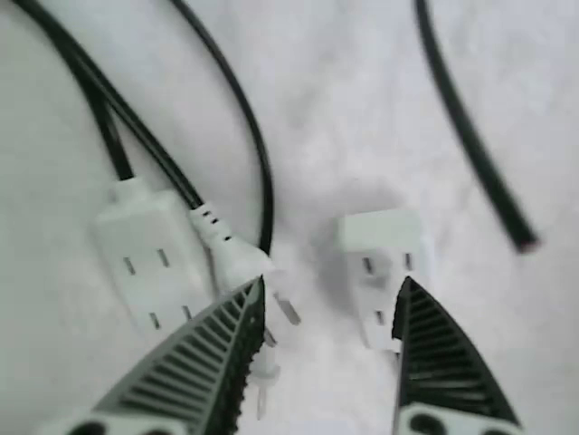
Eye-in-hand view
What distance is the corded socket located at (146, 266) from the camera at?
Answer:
0.143 m from the camera.
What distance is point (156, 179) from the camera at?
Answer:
0.140 m from the camera.
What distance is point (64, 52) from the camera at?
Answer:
0.125 m from the camera.
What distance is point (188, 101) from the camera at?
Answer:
0.138 m from the camera.
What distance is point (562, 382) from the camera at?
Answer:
0.176 m from the camera.
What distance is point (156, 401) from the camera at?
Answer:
0.082 m from the camera.
